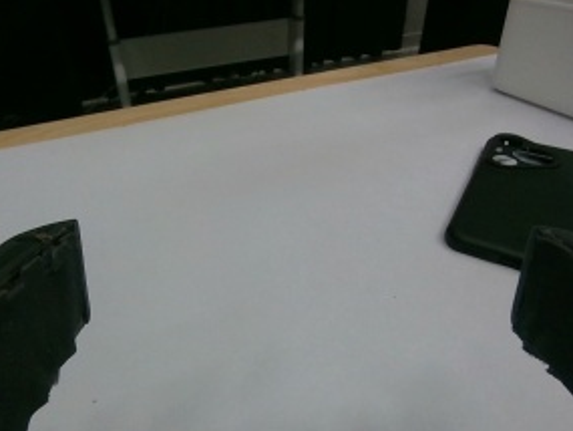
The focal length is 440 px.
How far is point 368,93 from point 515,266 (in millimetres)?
280

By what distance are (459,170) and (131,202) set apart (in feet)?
0.820

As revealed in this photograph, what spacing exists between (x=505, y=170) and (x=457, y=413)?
206 millimetres

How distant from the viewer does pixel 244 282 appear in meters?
0.242

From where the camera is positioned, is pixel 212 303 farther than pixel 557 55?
No

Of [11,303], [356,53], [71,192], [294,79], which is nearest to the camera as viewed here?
[11,303]

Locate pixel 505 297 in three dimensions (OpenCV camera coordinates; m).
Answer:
(0.117, 0.044, 0.240)

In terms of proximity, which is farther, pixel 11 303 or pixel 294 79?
pixel 294 79

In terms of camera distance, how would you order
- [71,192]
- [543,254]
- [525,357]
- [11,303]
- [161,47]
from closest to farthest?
[11,303]
[543,254]
[525,357]
[71,192]
[161,47]

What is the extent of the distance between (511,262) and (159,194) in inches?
9.09

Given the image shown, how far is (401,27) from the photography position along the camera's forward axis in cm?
256.5

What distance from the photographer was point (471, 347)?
0.212 metres

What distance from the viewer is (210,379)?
0.191m

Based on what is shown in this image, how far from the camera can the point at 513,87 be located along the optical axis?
466 millimetres

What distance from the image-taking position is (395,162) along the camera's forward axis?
35.8 centimetres

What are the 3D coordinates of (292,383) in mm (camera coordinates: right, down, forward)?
(2, 74, 191)

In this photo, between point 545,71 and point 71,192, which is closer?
point 71,192

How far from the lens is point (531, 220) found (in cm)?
28.1

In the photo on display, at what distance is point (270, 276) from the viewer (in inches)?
9.70

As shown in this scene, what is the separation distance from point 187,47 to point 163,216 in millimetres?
1533

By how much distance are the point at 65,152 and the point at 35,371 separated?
33.7 centimetres

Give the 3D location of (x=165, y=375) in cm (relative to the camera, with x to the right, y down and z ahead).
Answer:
(-5.5, 7.2, 19.1)

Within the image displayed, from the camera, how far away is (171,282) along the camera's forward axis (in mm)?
239
